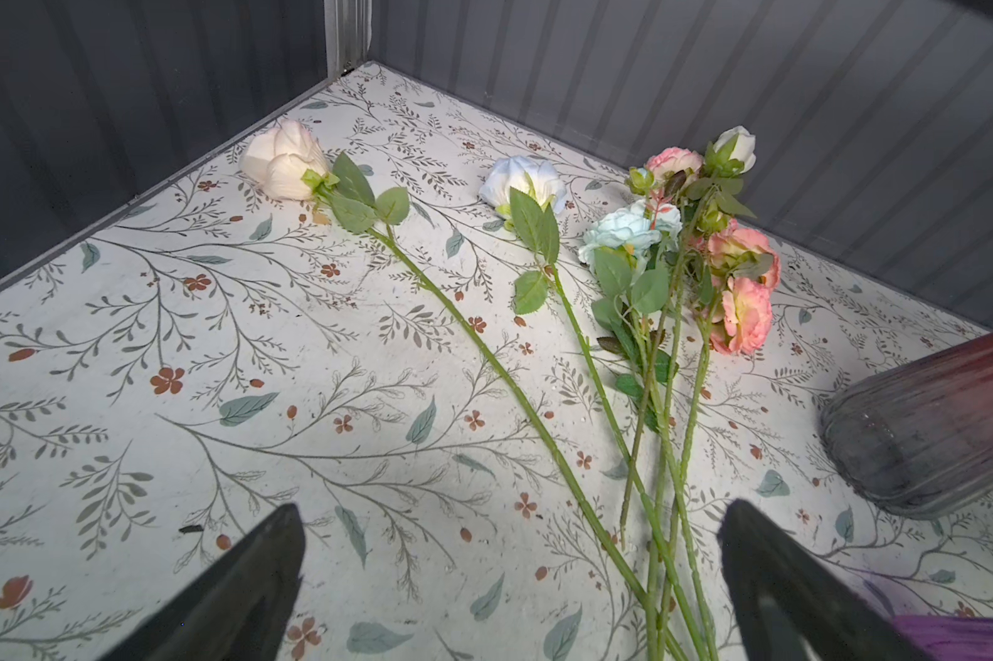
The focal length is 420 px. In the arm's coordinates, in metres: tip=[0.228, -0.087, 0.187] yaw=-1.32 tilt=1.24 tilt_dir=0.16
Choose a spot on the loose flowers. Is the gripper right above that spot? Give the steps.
Loose flowers: pixel (659, 326)
Spot straight below the gripper: (416, 636)
Offset right in the picture ≈ 0.175 m
Offset up in the picture ≈ 0.198 m
Picture right, in the arm's axes = (cos(yaw), sin(yaw)) = (cos(-1.32), sin(-1.32)) = (0.248, -0.969)
Picture up, in the arm's axes = (-sin(yaw), cos(yaw)) = (0.969, 0.248)
Move = offset right * picture right + offset up * picture up = 0.175 * (0.248, -0.969) + 0.198 * (0.969, 0.248) = (0.235, -0.120) m
Goal = tip + move = (0.228, -0.087) + (0.235, -0.120) = (0.463, -0.207) m
Distance to move = sqrt(0.235^2 + (-0.120)^2) = 0.264 m
Lined up (within 0.02 m)? 0.264 >= 0.02, so no
